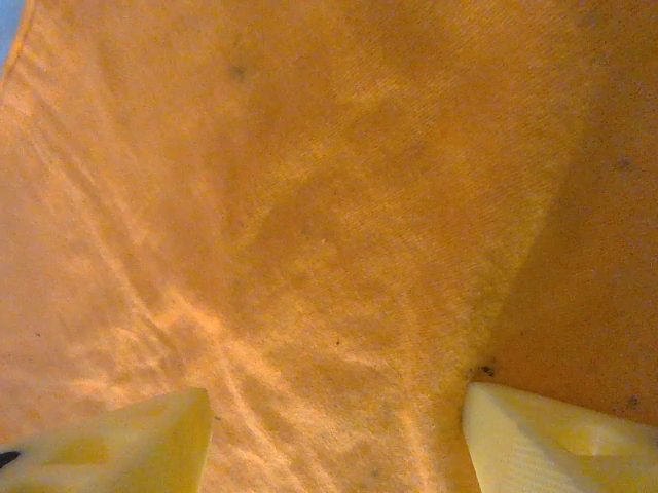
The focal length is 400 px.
If I'm looking through this camera, how far away is point <109, 446> (inches)?
2.8 in
the depth at point <344, 425> (inches)?
4.5 in
Give me the range from the camera to point <39, 127>. In inches, please.
6.0 in
How far does point <290, 133> lie from the point of view of this shot (inches)?
3.8 in
Estimate how far from the lens point <123, 198> is. In inches, please.
5.4 in
